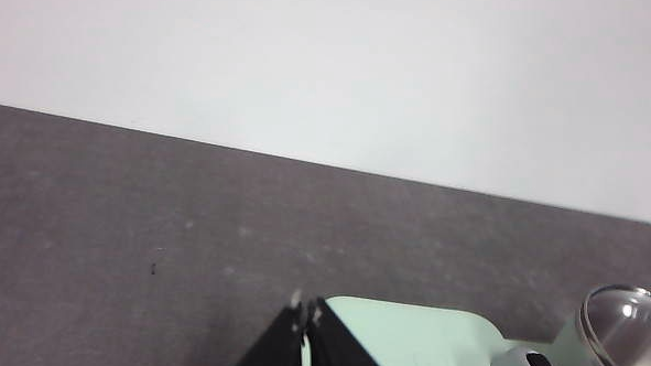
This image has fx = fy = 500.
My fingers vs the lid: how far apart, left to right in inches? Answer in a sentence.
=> Seen from the wrist camera, the lid is offset from the fingertips by 10.1in right.
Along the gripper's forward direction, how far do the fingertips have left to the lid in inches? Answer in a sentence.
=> Moving straight along its axis, the tool tip reaches the level of the lid after 10.1in.
